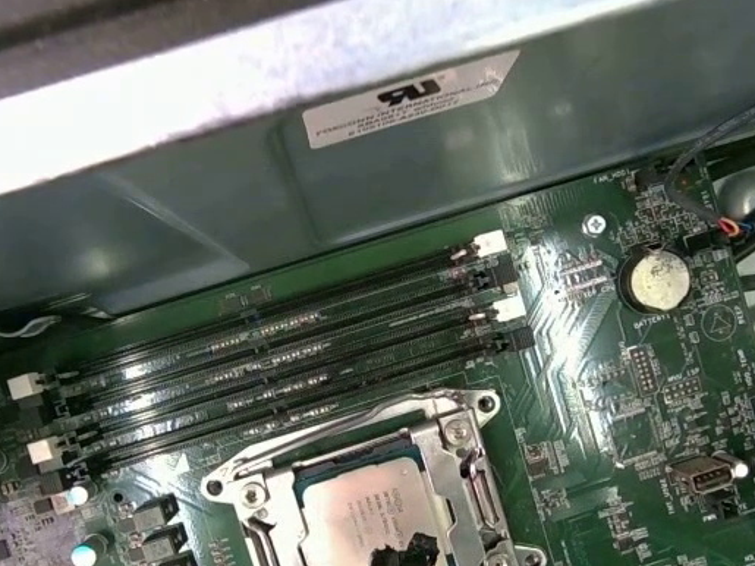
The real-world width of the coin battery located at (653, 279) is close to 23 millimeters.
The green motherboard located at (616, 427) lies at a distance from the cpu located at (370, 505) of about 88 millimeters.
The distance from the camera to the coin battery located at (653, 279) is 191 millimeters.
